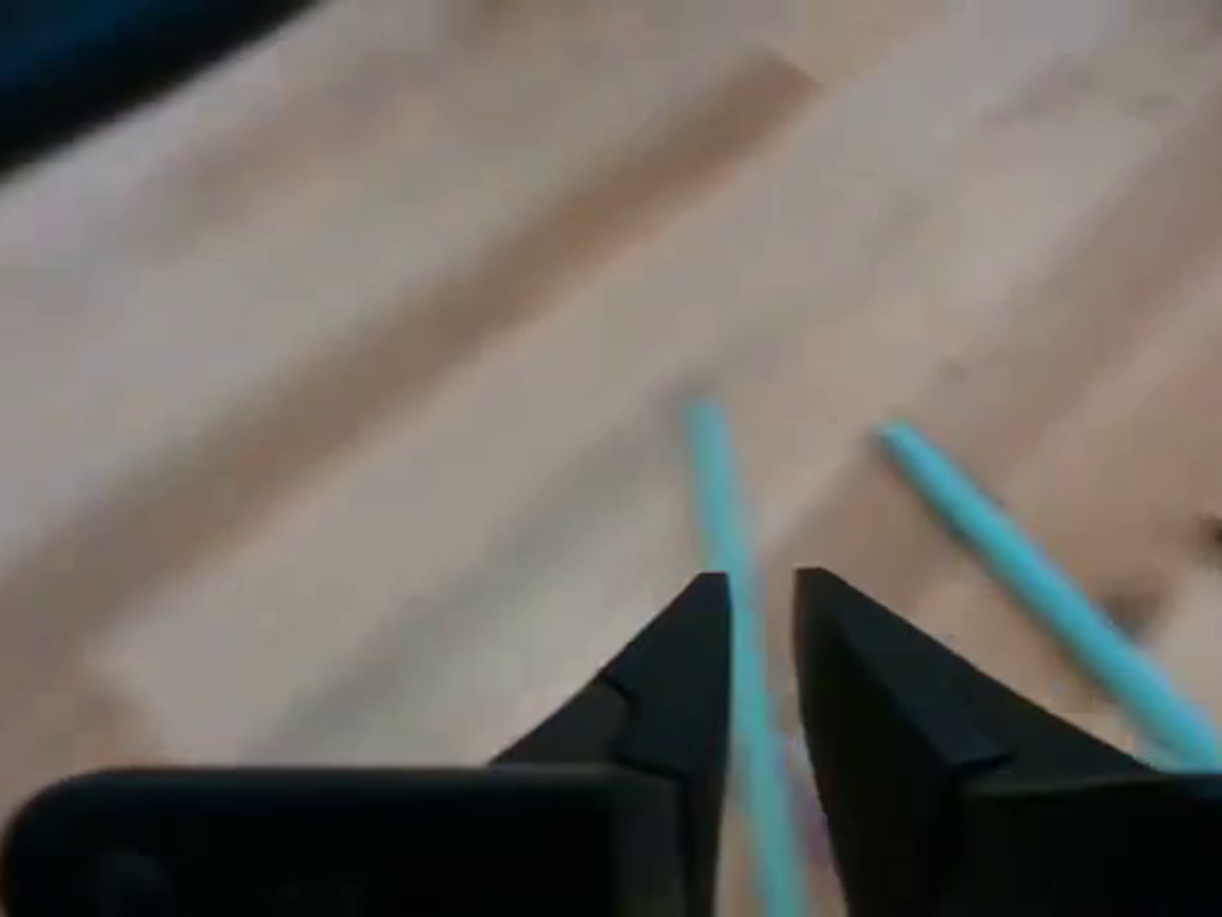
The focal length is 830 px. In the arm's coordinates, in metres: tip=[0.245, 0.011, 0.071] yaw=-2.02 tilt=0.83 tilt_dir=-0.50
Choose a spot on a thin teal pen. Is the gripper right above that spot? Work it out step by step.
Thin teal pen: pixel (731, 551)
Going straight down, the gripper lands at: (711, 734)
Offset right in the picture ≈ 0.005 m
Offset up in the picture ≈ 0.045 m
Picture right, in the arm's axes = (cos(yaw), sin(yaw)) = (cos(-2.02), sin(-2.02)) = (-0.434, -0.901)
Picture up, in the arm's axes = (-sin(yaw), cos(yaw)) = (0.901, -0.434)
Move = offset right × picture right + offset up × picture up = 0.005 × (-0.434, -0.901) + 0.045 × (0.901, -0.434) = (0.038, -0.024) m
Goal = tip + move = (0.245, 0.011) + (0.038, -0.024) = (0.283, -0.013) m
Distance to move = √(0.038² + (-0.024)²) = 0.045 m
Lined up (within 0.02 m)? 0.045 ≥ 0.02, so no
